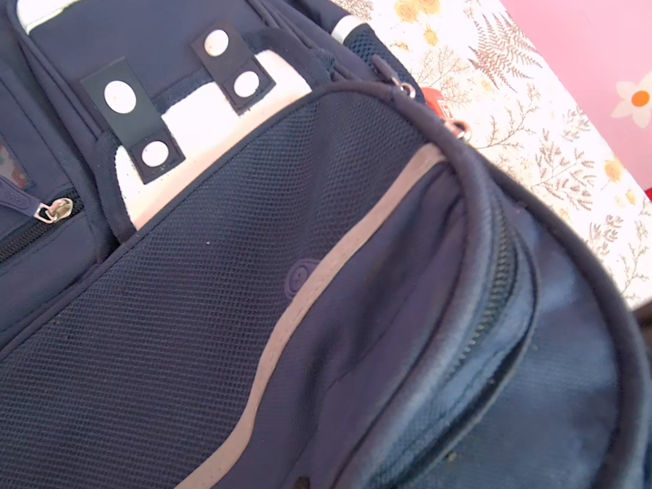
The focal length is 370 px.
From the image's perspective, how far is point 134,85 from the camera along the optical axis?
0.224m

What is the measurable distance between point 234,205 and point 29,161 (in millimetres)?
117

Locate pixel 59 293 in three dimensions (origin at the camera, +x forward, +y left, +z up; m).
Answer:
(0.185, 0.136, -0.024)

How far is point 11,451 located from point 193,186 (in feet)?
0.457

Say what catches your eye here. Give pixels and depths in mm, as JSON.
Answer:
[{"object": "student bag", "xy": [154, 339], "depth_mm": 169}]

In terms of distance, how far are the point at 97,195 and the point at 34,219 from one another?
0.032 meters

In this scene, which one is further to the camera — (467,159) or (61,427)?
(61,427)

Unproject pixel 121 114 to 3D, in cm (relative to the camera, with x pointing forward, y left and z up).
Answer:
(21.6, 11.6, 6.8)

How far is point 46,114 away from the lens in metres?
0.215

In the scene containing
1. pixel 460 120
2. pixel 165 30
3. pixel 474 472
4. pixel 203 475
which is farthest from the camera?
pixel 460 120

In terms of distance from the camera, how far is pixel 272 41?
0.801ft

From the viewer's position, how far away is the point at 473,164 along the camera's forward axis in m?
0.094

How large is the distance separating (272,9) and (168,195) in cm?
13.8

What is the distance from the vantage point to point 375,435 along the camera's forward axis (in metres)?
0.076

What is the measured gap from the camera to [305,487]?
0.271 ft

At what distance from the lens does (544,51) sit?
1.776ft

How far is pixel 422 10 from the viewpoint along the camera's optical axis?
44.9cm

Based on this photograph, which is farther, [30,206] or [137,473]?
[30,206]
